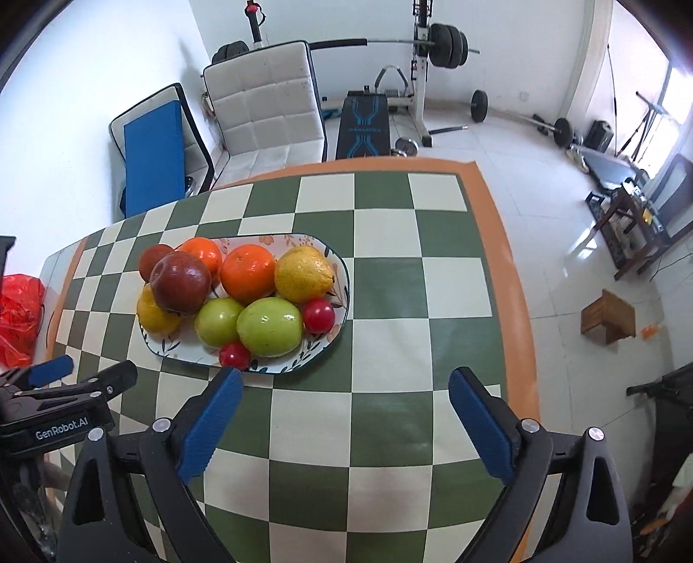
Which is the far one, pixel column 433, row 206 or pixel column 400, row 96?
pixel column 400, row 96
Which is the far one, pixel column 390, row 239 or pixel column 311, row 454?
pixel column 390, row 239
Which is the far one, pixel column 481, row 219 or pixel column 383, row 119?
pixel column 383, row 119
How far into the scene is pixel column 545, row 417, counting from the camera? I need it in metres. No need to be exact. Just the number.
0.77
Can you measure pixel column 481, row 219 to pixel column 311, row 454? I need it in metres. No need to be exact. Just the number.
0.34
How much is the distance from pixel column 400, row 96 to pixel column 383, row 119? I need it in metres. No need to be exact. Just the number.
0.50
